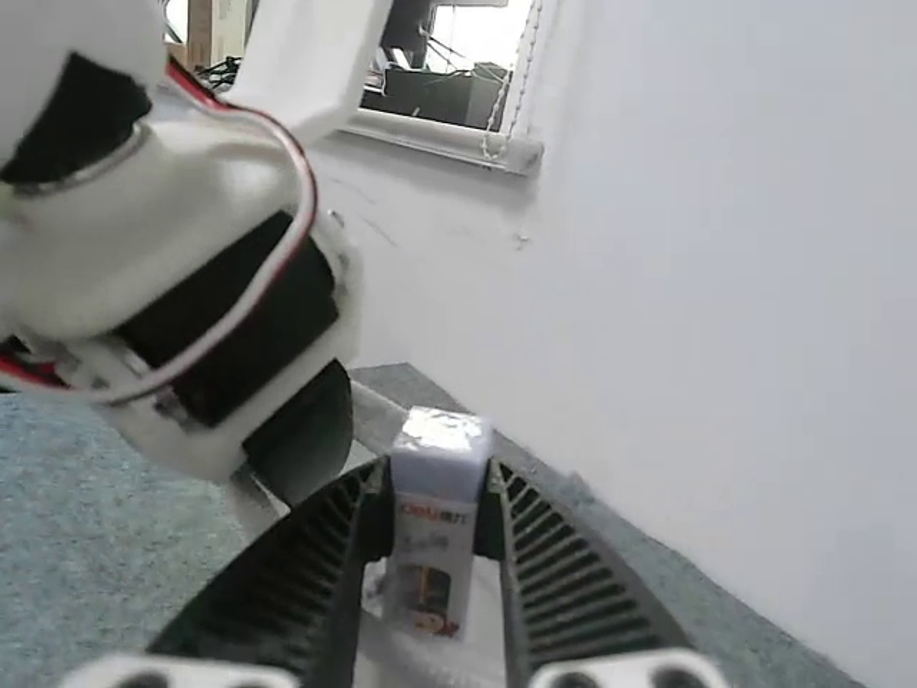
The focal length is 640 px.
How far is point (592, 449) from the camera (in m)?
0.53
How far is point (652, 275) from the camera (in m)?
0.49
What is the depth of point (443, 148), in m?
0.60
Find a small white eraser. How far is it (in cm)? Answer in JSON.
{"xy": [440, 452], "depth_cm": 12.2}
